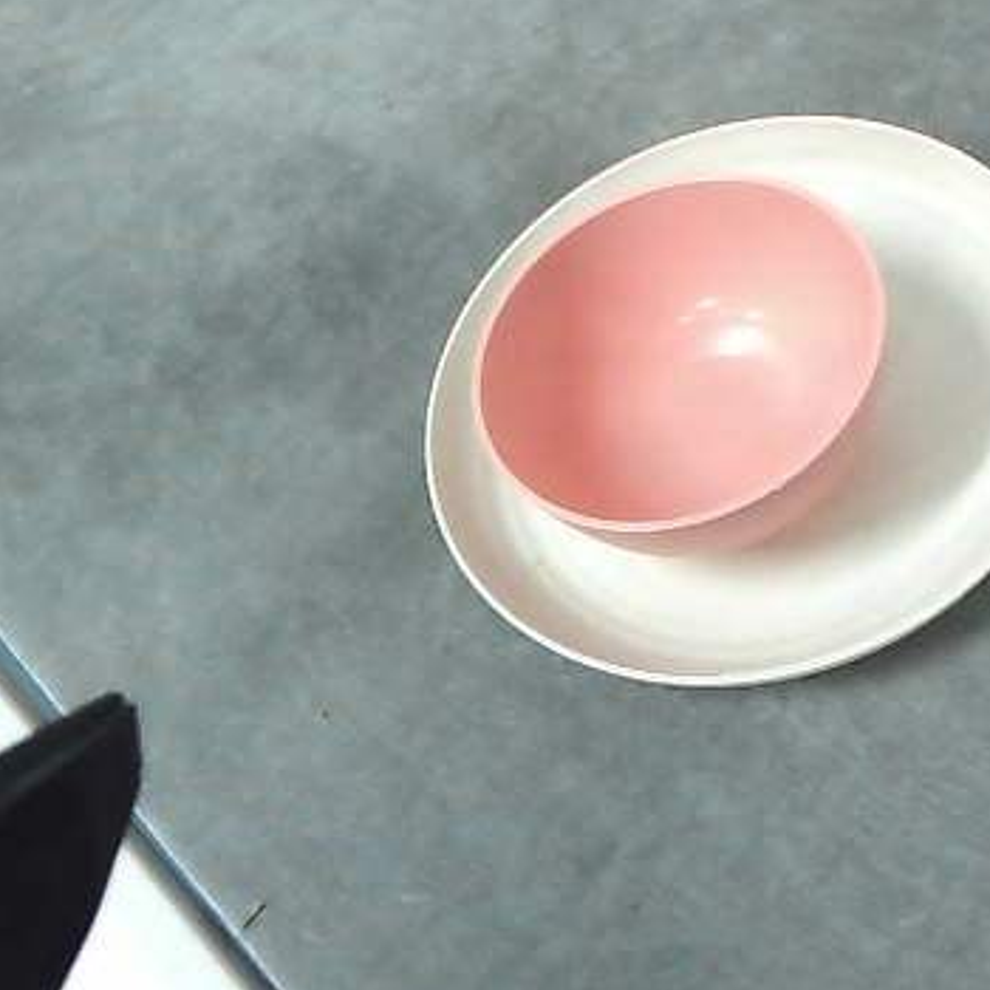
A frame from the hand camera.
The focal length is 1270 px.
To drag the white plate at <982, 380> toward the middle of the image, which side of it do you hold, right or left? -> left
The white plate at <982, 380> lands on which side, left or right, if the image is flipped top-to-bottom? -> right
